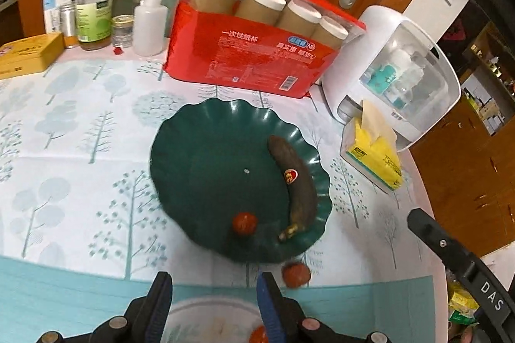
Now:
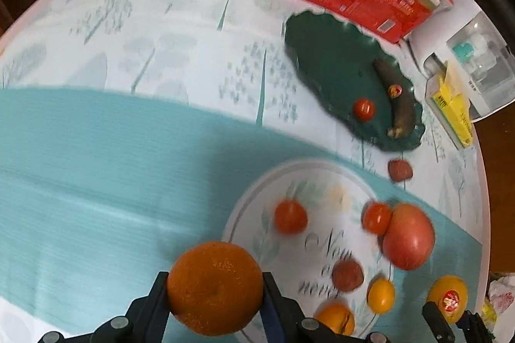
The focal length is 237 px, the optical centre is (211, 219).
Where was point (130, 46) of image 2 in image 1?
[17, 201]
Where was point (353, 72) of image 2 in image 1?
[238, 171]
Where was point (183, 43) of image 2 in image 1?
[58, 192]
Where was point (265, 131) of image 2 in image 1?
[134, 285]
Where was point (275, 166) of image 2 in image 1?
hidden
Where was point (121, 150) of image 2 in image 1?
[25, 316]
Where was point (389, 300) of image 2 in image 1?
out of view
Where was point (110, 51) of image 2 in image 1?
[3, 207]
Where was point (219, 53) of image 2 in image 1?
[89, 200]
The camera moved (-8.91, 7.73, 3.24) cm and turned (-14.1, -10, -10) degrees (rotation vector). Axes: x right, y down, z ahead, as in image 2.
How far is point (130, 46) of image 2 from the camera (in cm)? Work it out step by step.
Match in image 1: (17, 201)
Lens distortion: too large to triangulate
Depth by eye ≈ 19.6 cm
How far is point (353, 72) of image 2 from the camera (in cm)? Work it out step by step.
Match in image 1: (238, 171)
Lens distortion: too large to triangulate
Depth by eye ≈ 22.4 cm
